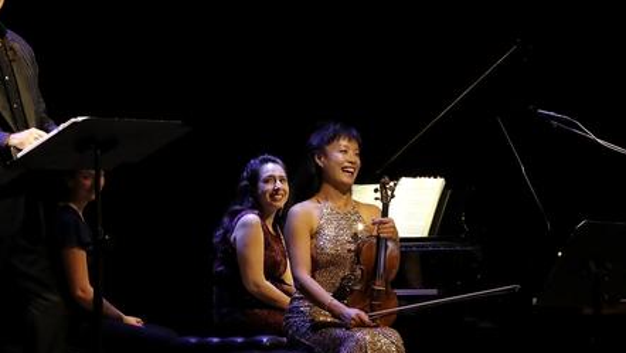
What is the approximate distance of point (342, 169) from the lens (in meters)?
10.3

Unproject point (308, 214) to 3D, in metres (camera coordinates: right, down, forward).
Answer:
(-0.02, 0.16, 10.25)

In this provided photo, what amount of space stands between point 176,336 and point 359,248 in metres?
1.19

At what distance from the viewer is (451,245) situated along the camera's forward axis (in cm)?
1240

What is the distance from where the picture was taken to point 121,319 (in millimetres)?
11148

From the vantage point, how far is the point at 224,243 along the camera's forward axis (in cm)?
1161

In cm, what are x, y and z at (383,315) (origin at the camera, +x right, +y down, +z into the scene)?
(28, 56, 985)

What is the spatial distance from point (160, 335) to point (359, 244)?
3.98 ft

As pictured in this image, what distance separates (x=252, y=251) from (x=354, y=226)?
1198 millimetres

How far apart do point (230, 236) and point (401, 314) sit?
0.96m

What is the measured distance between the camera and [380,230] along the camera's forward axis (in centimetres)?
987

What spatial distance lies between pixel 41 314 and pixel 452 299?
2.60m

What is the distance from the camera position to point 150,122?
24.4 ft

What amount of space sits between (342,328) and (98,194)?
2.58 m

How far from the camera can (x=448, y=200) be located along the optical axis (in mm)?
13067

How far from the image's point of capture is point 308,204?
1034cm

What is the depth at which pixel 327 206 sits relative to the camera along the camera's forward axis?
10.3m

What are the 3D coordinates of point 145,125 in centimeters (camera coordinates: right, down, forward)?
(-51, -16, 753)
